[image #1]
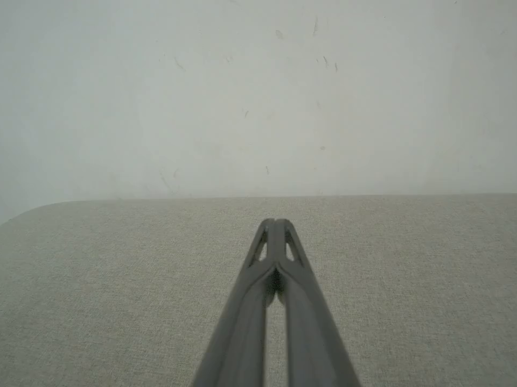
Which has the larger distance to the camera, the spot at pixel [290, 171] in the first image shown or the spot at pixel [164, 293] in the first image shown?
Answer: spot at pixel [290, 171] in the first image shown
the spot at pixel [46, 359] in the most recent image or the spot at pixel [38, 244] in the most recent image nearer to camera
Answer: spot at pixel [46, 359] in the most recent image
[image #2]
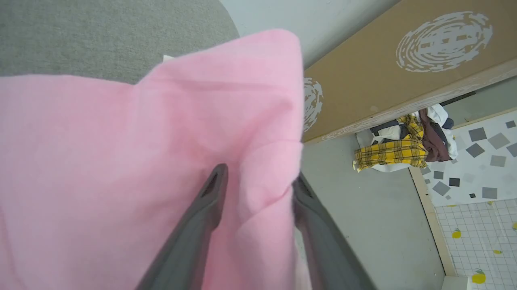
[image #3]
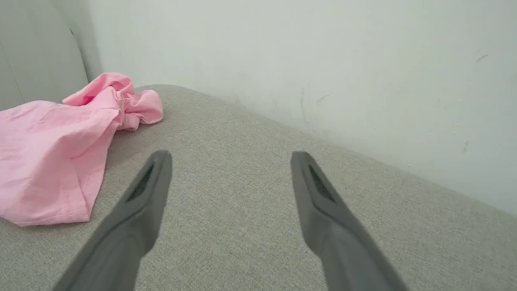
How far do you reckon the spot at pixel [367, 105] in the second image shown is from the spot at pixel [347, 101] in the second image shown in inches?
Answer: 2.6
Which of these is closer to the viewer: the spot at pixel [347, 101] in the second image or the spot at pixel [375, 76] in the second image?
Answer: spot at pixel [375, 76] in the second image
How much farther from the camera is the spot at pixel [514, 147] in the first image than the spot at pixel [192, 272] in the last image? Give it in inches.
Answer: 8.6
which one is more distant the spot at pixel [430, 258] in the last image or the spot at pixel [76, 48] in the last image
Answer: spot at pixel [76, 48] in the last image
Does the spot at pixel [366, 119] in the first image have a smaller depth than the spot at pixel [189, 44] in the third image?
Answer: yes
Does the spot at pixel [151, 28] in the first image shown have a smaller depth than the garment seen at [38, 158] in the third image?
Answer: no
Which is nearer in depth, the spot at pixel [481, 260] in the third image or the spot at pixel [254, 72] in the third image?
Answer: spot at pixel [481, 260] in the third image
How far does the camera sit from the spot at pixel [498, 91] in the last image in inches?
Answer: 16.1
